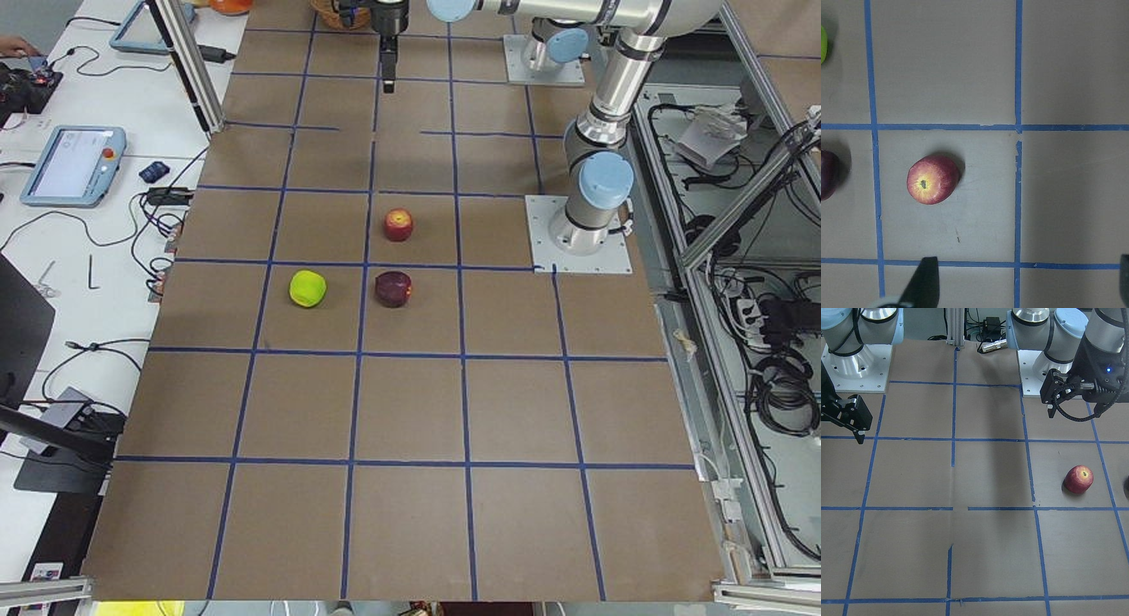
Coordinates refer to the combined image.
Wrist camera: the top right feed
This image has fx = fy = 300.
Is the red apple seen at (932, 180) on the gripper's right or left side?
Left
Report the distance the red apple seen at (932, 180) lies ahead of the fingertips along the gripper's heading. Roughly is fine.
Roughly 27 cm
